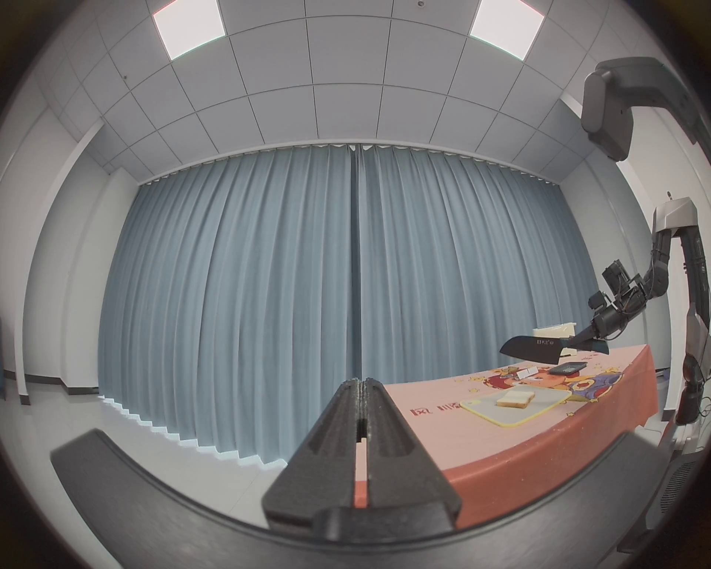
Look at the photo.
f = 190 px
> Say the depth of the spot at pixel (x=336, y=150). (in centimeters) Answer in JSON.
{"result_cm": 174.2}
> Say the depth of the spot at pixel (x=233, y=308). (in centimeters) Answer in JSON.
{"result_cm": 131.5}
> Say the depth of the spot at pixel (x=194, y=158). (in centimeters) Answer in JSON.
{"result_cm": 166.1}
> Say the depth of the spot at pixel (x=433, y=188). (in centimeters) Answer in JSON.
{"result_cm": 164.4}
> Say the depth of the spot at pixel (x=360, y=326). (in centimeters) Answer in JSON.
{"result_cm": 126.4}
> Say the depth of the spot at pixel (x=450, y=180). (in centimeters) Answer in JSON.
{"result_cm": 168.9}
